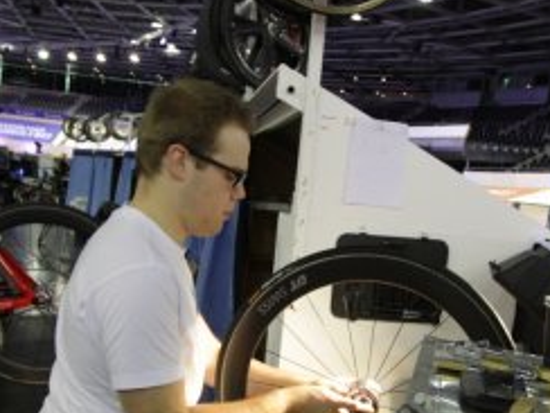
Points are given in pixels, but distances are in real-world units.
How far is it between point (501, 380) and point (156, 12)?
23.7 metres

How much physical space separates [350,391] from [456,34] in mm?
23596

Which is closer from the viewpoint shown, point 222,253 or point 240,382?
point 240,382

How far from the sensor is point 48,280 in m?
5.12

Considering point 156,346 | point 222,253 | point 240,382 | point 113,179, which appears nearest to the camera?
point 156,346

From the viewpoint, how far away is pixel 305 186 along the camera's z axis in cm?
223

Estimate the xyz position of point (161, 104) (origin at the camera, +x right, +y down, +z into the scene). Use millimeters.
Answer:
(-248, -213, 1455)

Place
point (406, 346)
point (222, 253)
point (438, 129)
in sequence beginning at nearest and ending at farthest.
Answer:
1. point (406, 346)
2. point (222, 253)
3. point (438, 129)

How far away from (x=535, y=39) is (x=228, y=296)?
2220 cm

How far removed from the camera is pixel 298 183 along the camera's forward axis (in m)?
2.24

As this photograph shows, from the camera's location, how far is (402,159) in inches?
89.9

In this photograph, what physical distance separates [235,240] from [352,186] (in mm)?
932

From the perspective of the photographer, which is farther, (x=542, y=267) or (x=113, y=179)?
(x=113, y=179)

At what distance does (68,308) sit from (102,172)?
5635mm

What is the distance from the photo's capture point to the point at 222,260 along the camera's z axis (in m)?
3.00

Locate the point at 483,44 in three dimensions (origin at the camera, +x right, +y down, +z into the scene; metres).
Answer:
(7.56, -5.70, 23.89)

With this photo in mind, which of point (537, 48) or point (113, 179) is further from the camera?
point (537, 48)

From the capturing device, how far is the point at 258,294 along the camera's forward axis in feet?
6.28

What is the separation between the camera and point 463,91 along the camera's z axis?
2887 centimetres

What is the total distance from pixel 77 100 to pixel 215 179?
34.9 metres

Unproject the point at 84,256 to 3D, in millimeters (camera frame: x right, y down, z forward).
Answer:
(-411, 114, 1395)

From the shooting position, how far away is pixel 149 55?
3032cm

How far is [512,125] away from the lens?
81.6ft
